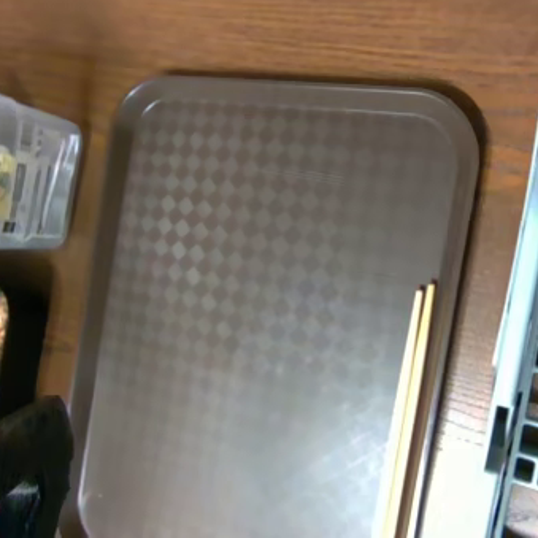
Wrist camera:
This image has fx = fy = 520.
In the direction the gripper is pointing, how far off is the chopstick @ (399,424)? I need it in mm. roughly 189 millimetres
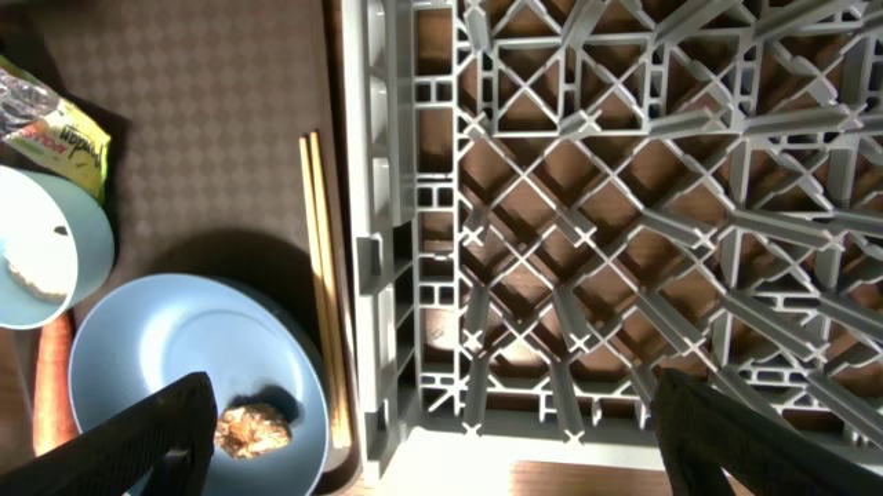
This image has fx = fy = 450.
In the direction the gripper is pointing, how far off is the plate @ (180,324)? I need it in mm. roughly 222 millimetres
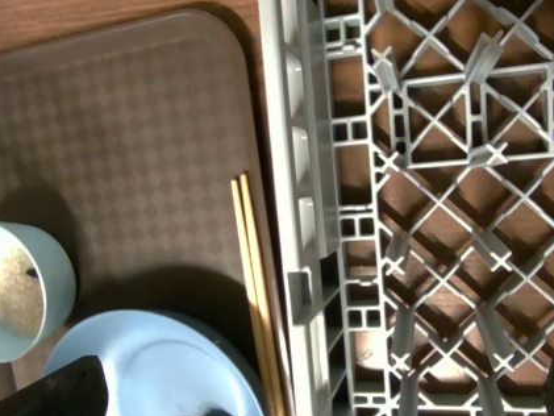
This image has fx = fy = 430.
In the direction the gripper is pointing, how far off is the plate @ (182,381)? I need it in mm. roughly 209 millimetres
